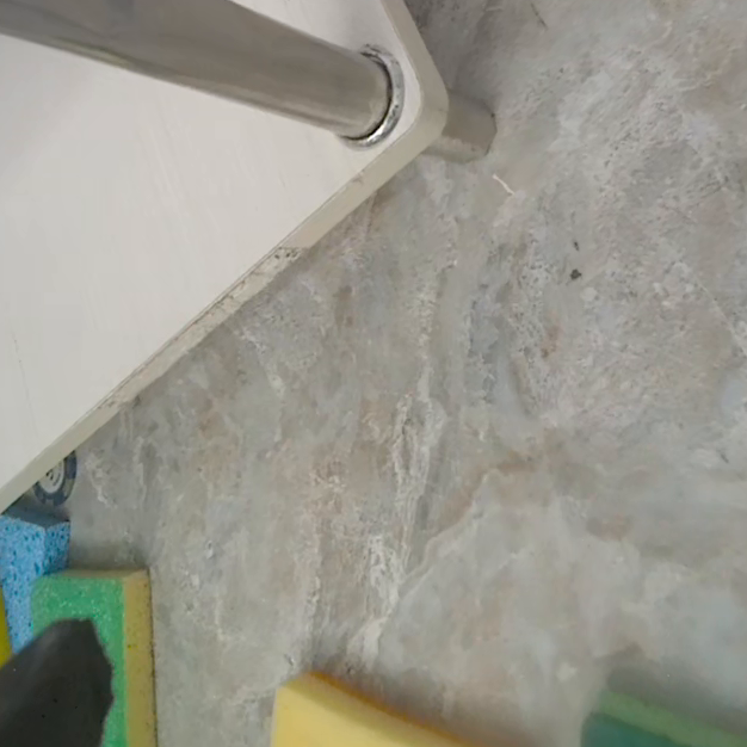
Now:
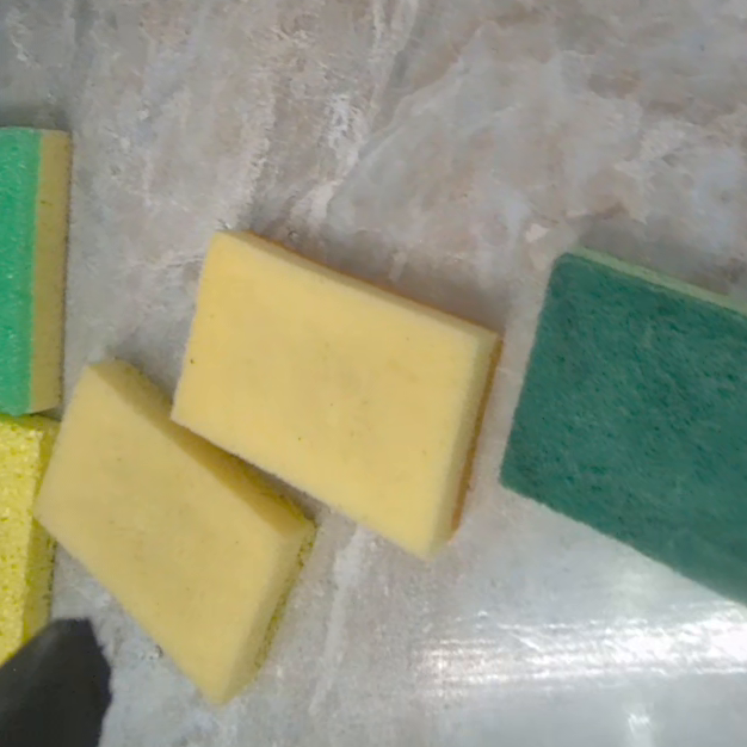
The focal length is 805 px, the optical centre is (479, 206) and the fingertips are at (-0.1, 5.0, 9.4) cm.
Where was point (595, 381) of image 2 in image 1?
out of view
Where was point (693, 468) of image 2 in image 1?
out of view
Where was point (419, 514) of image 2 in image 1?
out of view
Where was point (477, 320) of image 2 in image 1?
out of view
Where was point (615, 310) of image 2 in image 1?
out of view
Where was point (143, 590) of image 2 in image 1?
out of view
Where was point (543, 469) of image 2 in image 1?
out of view
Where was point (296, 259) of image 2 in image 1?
[355, 708]
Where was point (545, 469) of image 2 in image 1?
out of view
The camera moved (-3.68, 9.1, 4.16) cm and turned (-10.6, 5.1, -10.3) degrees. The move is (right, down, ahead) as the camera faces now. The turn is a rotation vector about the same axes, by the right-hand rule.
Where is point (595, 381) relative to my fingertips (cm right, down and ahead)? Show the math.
Same point in image 1: out of view, so can't triangulate
Depth by eye ≈ 23.5 cm
Right of the camera ≈ 3.4 cm
Down from the camera ≈ 4.8 cm
Offset = (right, down, depth) − fingertips = (3.4, 4.8, 23.5) − (-0.1, 5.0, 9.4) = (3.5, -0.2, 14.1) cm
Is that point where the fingertips would close? no
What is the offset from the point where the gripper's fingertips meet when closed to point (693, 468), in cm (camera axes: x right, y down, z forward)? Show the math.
Same point in image 1: out of view, so can't triangulate
Depth by eye ≈ 22.2 cm
Right of the camera ≈ 5.9 cm
Down from the camera ≈ 6.8 cm
Offset = (right, down, depth) − fingertips = (5.9, 6.8, 22.2) − (-0.1, 5.0, 9.4) = (6.0, 1.8, 12.8) cm
Is that point where the fingertips would close? no
